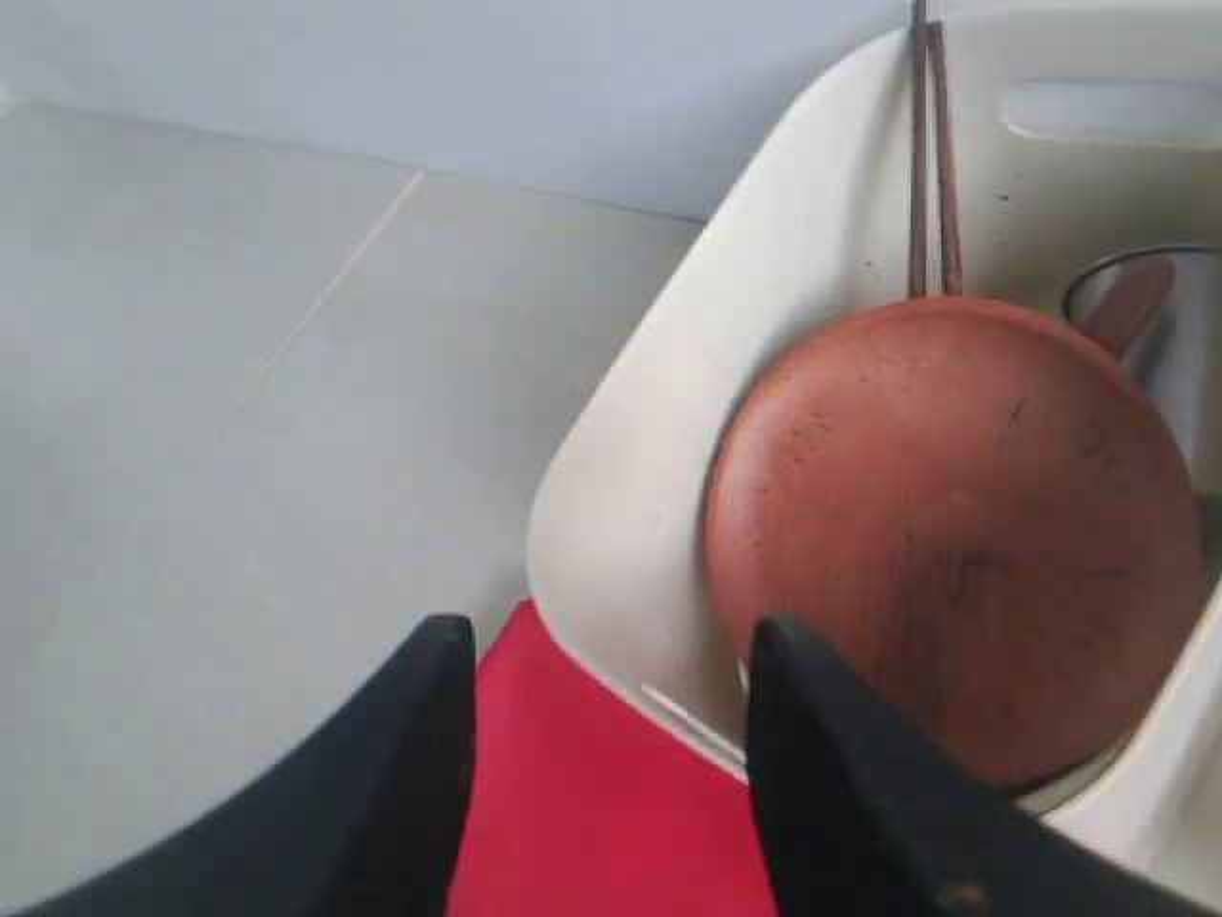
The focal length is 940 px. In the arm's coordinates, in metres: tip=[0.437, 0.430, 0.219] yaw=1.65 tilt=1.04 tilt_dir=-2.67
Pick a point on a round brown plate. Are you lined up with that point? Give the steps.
Round brown plate: at (948, 486)
Where the gripper would land if it went straight down: (1026, 893)
Offset right in the picture ≈ 0.016 m (as if seen from straight overhead; perspective puts the point's pixel left of the landing spot)
Offset up in the picture ≈ 0.106 m
Picture right, in the arm's axes = (cos(yaw), sin(yaw)) = (cos(1.65), sin(1.65)) = (-0.079, 0.997)
Picture up, in the arm's axes = (-sin(yaw), cos(yaw)) = (-0.997, -0.079)
Move = offset right × picture right + offset up × picture up = 0.016 × (-0.079, 0.997) + 0.106 × (-0.997, -0.079) = (-0.107, 0.008) m
New position = tip + move = (0.437, 0.430) + (-0.107, 0.008) = (0.330, 0.438) m
Distance to move = √((-0.107)² + 0.008²) = 0.107 m
Lined up (within 0.02 m)? 0.107 ≥ 0.02, so no
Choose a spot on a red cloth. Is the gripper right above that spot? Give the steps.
Red cloth: at (600, 816)
Where the gripper would land if it went straight down: (1026, 893)
Offset right in the picture ≈ -0.148 m
Offset up in the picture ≈ 0.033 m
Picture right, in the arm's axes = (cos(yaw), sin(yaw)) = (cos(1.65), sin(1.65)) = (-0.079, 0.997)
Picture up, in the arm's axes = (-sin(yaw), cos(yaw)) = (-0.997, -0.079)
Move = offset right × picture right + offset up × picture up = -0.148 × (-0.079, 0.997) + 0.033 × (-0.997, -0.079) = (-0.021, -0.150) m
New position = tip + move = (0.437, 0.430) + (-0.021, -0.150) = (0.416, 0.280) m
Distance to move = √((-0.021)² + (-0.150)²) = 0.151 m
Lined up (within 0.02 m)? 0.151 ≥ 0.02, so no
